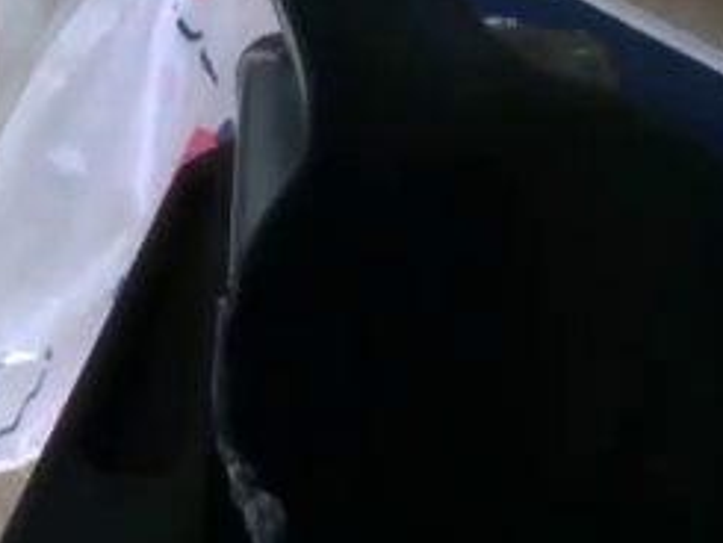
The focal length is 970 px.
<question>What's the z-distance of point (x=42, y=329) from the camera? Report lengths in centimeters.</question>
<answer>22.9 centimeters from the camera.</answer>
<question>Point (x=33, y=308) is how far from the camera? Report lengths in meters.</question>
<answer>It's roughly 0.220 meters from the lens.</answer>
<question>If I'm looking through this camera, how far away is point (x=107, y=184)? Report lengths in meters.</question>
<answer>0.213 meters or so.</answer>
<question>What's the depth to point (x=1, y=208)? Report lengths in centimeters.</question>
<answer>Roughly 21.2 centimeters.</answer>
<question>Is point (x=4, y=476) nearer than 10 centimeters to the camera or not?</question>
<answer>no</answer>
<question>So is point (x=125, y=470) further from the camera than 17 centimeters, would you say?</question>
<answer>no</answer>
